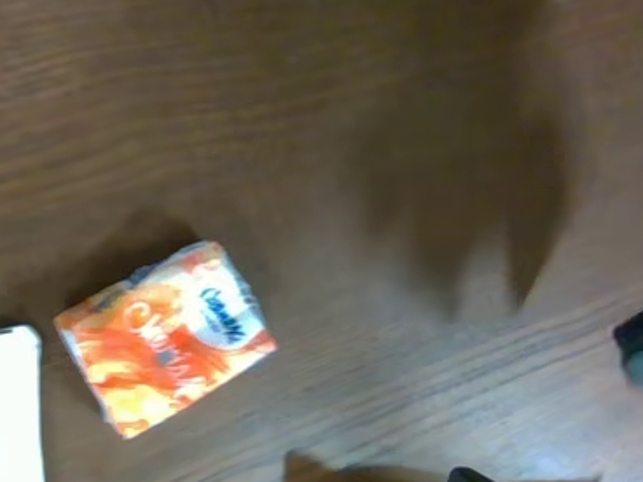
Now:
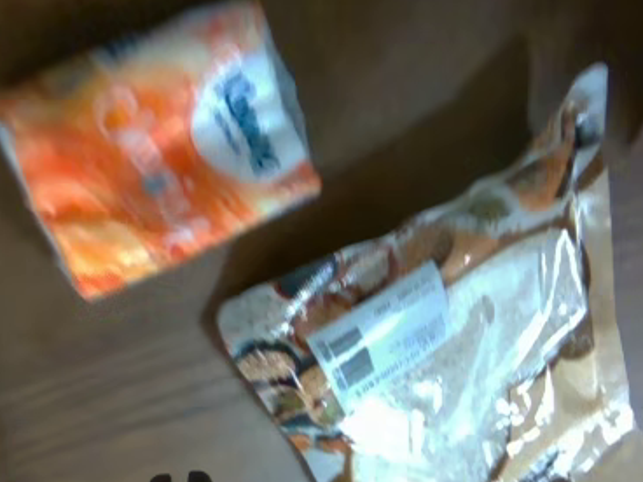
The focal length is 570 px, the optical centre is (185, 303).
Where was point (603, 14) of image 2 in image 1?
[454, 208]
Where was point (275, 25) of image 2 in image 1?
[230, 253]
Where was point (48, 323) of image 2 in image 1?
[99, 462]
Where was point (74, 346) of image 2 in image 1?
[118, 478]
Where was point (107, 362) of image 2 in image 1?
out of view
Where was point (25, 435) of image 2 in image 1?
out of view
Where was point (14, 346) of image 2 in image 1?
out of view
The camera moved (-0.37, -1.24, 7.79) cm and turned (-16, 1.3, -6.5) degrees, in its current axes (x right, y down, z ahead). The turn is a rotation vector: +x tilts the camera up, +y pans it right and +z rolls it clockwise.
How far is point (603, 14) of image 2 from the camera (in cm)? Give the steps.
Match in image 1: (454, 208)
Lens distortion: too large to triangulate
Estimated depth ≈ 19.7 cm
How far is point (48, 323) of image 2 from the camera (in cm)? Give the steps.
Match in image 1: (99, 462)
Lens distortion: small
With the camera's turn undone = (99, 462) rotated by (16, -1.3, 6.5) degrees = (81, 288)
Disparity in y = 288 − 323 = -35 px
Pixels from centre = 288 − 303 = -15 px
Depth = (focal length × move down − pixels from centre × move ahead) ÷ disparity = (570 × (-1.24) − (-15) × 7.79) ÷ (-35) = (-706.8 − (-116.85)) ÷ (-35) = -589.95 ÷ (-35) = 16.9 cm
